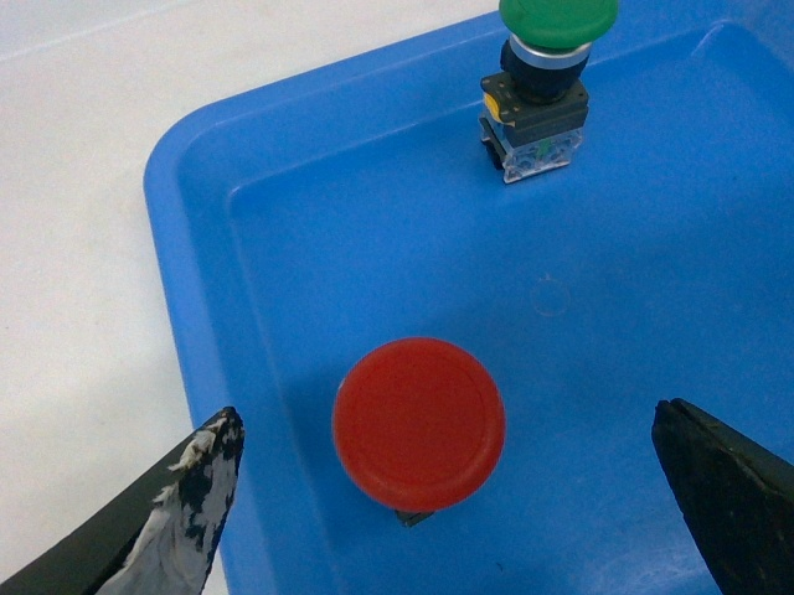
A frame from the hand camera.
### If I'm looking through this camera, how far away is the red button at (x=419, y=424) (centimeters)? Round it.
11 cm

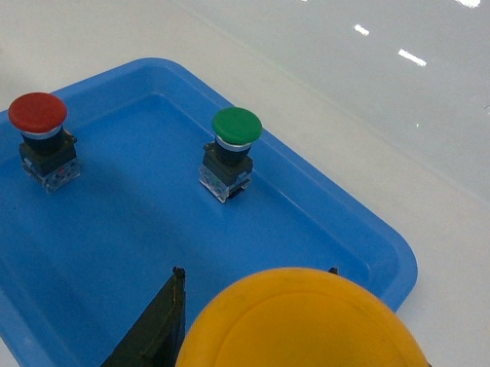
### If I'm looking through this camera, how far away is the green button at (x=238, y=127) (centimeters)? Round it.
29 cm

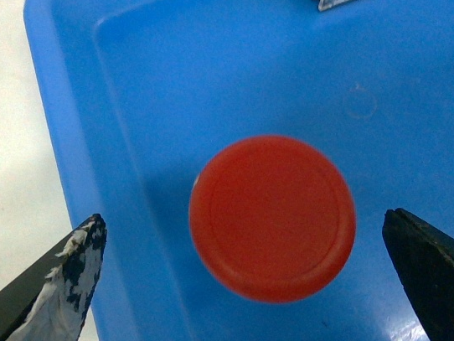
### If I'm looking through this camera, how far away is the red cap at (x=271, y=215) (centimeters)? Round it.
8 cm

